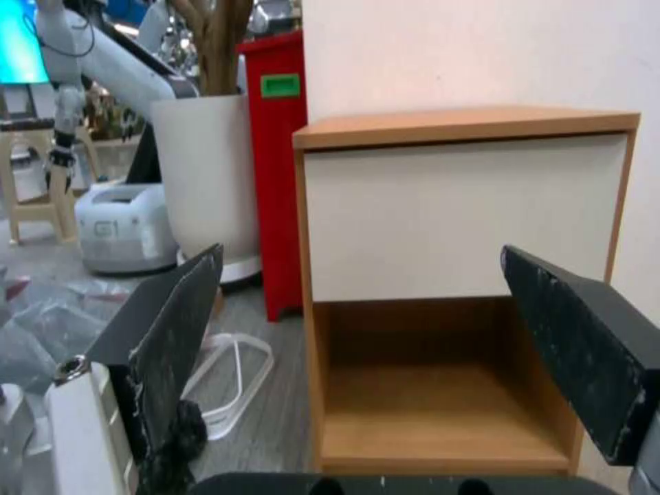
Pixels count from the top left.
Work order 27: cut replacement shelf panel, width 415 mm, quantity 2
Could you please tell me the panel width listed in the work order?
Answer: 415 mm
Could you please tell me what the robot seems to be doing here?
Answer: Approaching a small wooden cabinet
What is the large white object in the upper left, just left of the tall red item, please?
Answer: A plant pot
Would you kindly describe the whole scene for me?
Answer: Two dark gripper fingers frame a small wood-toned cabinet with a white front panel and an open lower compartment, set against a pale wall. To its left are a tall red object with a green patch, a white plant pot holding a thick trunk, and a white and grey case. Clear plastic lies on the grey floor at the left, and a robot arm and other equipment are visible behind.
Is the spot at pixel (x=454, y=213) less than 26 cm away from where the picture was taken?
Answer: nope
